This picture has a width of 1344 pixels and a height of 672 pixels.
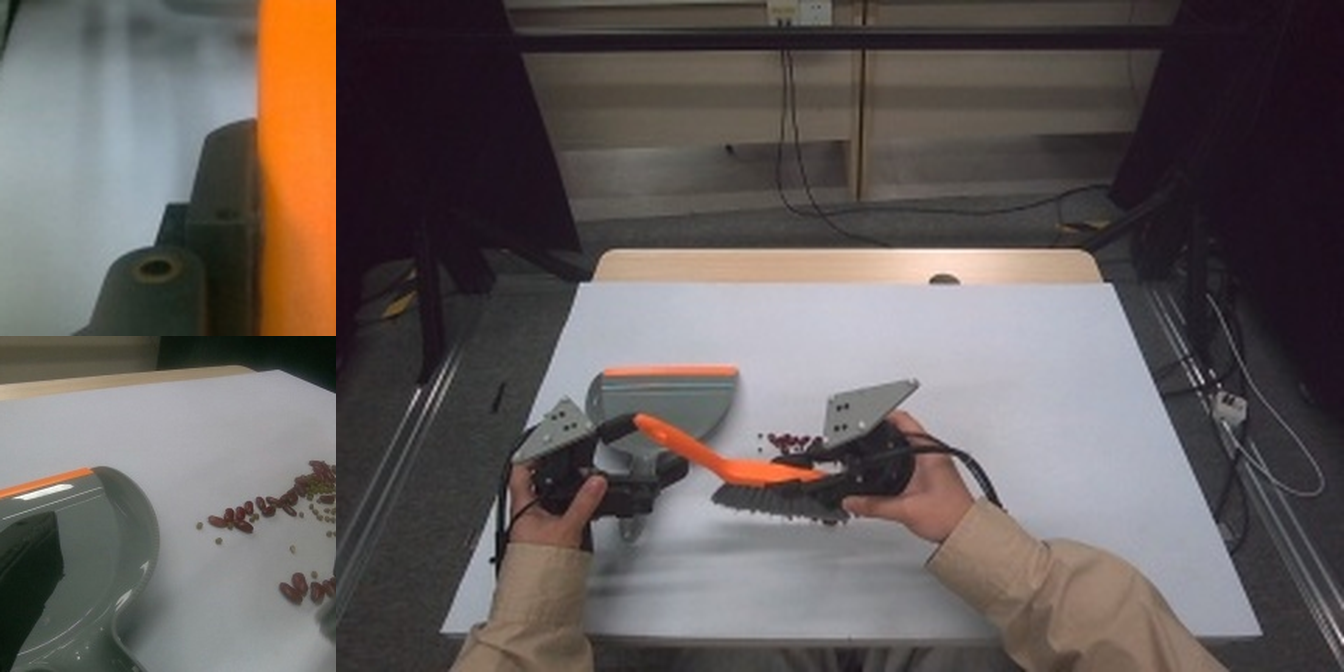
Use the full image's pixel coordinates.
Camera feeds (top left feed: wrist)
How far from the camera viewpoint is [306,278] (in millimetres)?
79

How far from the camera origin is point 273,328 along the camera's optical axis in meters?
0.079

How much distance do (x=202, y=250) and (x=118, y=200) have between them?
0.157 meters

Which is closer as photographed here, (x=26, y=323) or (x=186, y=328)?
(x=186, y=328)

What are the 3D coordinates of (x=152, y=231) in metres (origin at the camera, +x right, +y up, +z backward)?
(-0.004, -0.022, -0.221)

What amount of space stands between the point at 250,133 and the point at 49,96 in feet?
0.618

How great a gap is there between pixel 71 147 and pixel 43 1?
0.357ft

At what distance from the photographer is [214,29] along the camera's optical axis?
0.290 m

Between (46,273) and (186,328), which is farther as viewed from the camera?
(46,273)

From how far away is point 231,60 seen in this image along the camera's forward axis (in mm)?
273

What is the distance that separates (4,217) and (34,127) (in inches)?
1.78

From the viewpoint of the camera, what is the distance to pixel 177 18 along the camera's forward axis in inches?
11.80

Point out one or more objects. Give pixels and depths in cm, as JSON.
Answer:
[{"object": "orange plastic brush handle", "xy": [317, 79], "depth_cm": 9.2}]

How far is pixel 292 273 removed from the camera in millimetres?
80

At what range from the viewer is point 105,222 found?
0.227 meters

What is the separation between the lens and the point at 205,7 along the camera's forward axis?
0.247 meters

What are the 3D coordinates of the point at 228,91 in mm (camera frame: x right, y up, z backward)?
(27, 33, -261)
